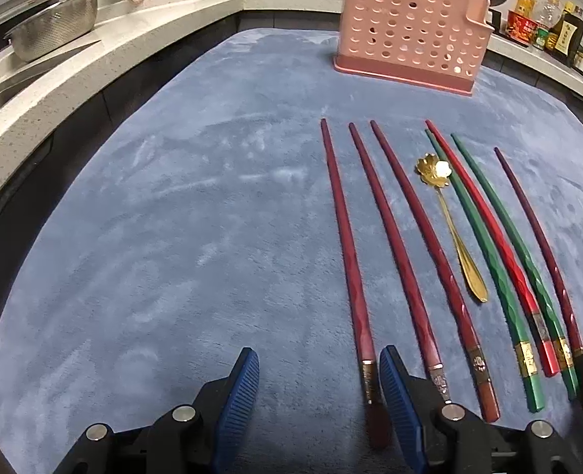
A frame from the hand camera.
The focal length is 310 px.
<question>In this picture, how far from the camera is the surface at (218,186)? Reply in plain English.</question>
<answer>It's roughly 20.3cm from the lens.</answer>
<question>How far off is the surface at (60,377) from whoever took this picture? Reply in plain English.</question>
<answer>I'd estimate 12.2cm.</answer>
<question>Is the gap between the camera and the surface at (541,380) smaller than 20cm?</question>
<answer>yes</answer>
<question>The surface at (535,432) is how far from the camera? Reply in plain English.</question>
<answer>It's 5.1cm away.</answer>
<question>Estimate the depth separation of the surface at (531,118) relative to the surface at (75,252). Reply in plain English.</question>
<answer>Depth difference is 14.9cm.</answer>
<question>From the camera, how far is the surface at (223,357)? Reply in plain English.</question>
<answer>It's roughly 13.3cm from the lens.</answer>
<question>Say how far the surface at (218,186) is from the surface at (531,118). Reply in plain English.</question>
<answer>I get 42.6cm.</answer>
